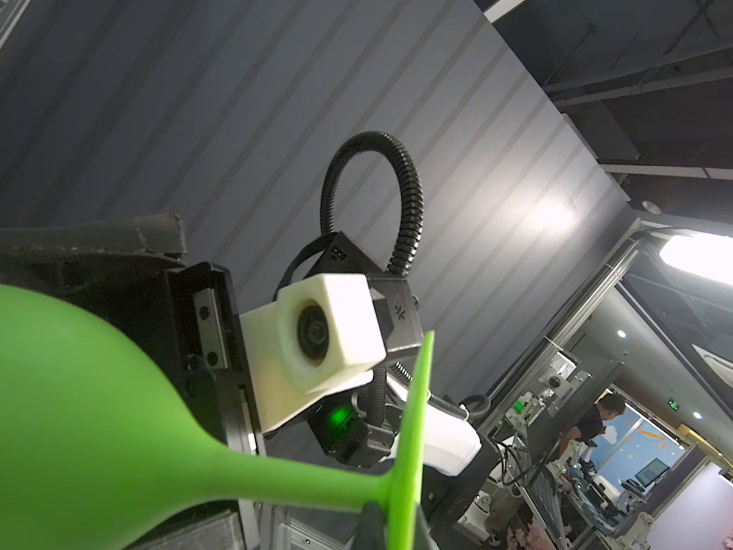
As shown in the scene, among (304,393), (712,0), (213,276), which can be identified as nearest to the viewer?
(304,393)

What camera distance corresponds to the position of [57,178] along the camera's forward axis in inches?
25.64

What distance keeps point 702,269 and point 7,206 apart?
3.668 feet

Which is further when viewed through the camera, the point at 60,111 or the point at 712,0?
the point at 712,0

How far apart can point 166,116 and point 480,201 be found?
21.24 inches

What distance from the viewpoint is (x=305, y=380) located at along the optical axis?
151 millimetres

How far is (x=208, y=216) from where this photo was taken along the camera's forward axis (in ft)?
2.283

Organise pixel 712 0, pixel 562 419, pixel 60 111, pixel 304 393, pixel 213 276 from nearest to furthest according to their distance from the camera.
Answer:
pixel 304 393
pixel 213 276
pixel 60 111
pixel 562 419
pixel 712 0

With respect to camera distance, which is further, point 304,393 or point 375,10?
point 375,10

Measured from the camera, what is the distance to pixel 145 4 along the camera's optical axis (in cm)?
61.6

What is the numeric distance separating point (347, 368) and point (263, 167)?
1.998ft

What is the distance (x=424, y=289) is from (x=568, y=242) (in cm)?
31.2

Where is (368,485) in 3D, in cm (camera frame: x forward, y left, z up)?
(9.5, -0.1, -4.7)

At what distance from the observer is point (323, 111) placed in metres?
0.683

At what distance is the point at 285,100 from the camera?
2.201 feet

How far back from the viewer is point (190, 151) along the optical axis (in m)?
0.668

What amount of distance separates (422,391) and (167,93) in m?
0.683

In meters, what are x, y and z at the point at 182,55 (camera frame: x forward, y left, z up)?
(0.637, 0.272, 0.304)

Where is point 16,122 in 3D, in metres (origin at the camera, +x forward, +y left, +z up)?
(0.628, 0.504, 0.204)

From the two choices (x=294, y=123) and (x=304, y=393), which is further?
(x=294, y=123)

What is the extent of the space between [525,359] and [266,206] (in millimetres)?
599

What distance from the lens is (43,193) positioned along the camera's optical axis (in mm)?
654

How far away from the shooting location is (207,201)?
69.0 centimetres
